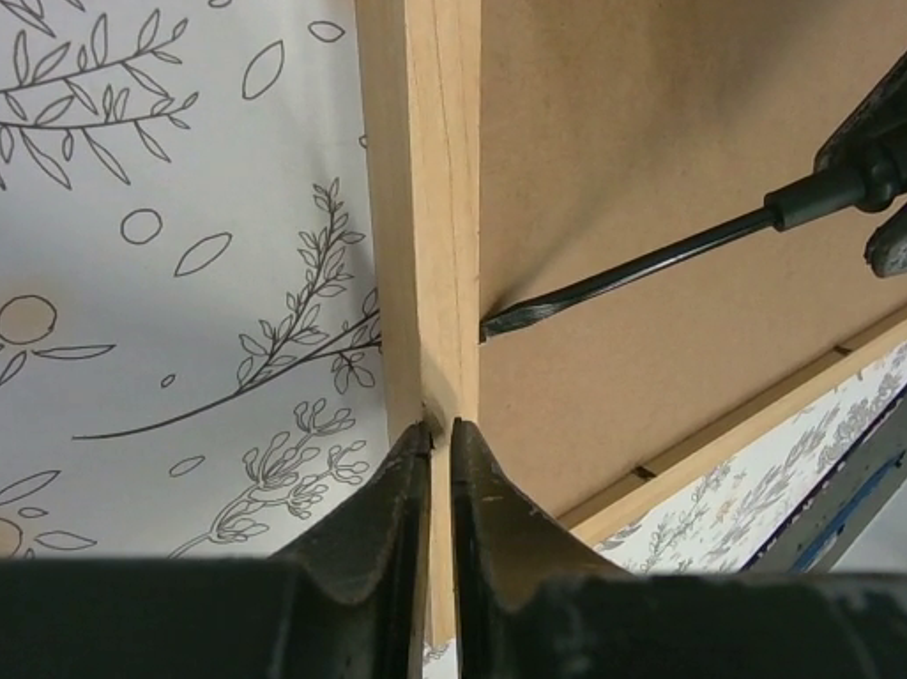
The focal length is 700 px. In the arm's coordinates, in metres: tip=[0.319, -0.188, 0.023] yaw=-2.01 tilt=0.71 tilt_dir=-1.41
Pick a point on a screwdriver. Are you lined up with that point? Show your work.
Screwdriver: pixel (890, 165)
Going straight down, the gripper lands at: (397, 406)
Gap right in the image ≈ 0.084 m
Gap up in the image ≈ 0.055 m
Image right, in the arm's axes = (cos(yaw), sin(yaw)) = (cos(-2.01), sin(-2.01)) = (-0.425, -0.905)
Image up, in the arm's axes = (-sin(yaw), cos(yaw)) = (0.905, -0.425)
Move = gap right * image right + gap up * image up = 0.084 * (-0.425, -0.905) + 0.055 * (0.905, -0.425) = (0.014, -0.099) m
Goal = tip + move = (0.319, -0.188) + (0.014, -0.099) = (0.333, -0.287) m
Length of the move = sqrt(0.014^2 + (-0.099)^2) = 0.100 m
Lined up (within 0.02 m)? 0.100 >= 0.02, so no
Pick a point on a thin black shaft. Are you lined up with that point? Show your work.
Thin black shaft: pixel (545, 306)
Going straight down, the gripper lands at: (397, 406)
Gap right in the image ≈ 0.029 m
Gap up in the image ≈ 0.023 m
Image right, in the arm's axes = (cos(yaw), sin(yaw)) = (cos(-2.01), sin(-2.01)) = (-0.425, -0.905)
Image up, in the arm's axes = (-sin(yaw), cos(yaw)) = (0.905, -0.425)
Move = gap right * image right + gap up * image up = 0.029 * (-0.425, -0.905) + 0.023 * (0.905, -0.425) = (0.008, -0.036) m
Goal = tip + move = (0.319, -0.188) + (0.008, -0.036) = (0.327, -0.224) m
Length of the move = sqrt(0.008^2 + (-0.036)^2) = 0.037 m
Lined up (within 0.02 m)? 0.037 >= 0.02, so no
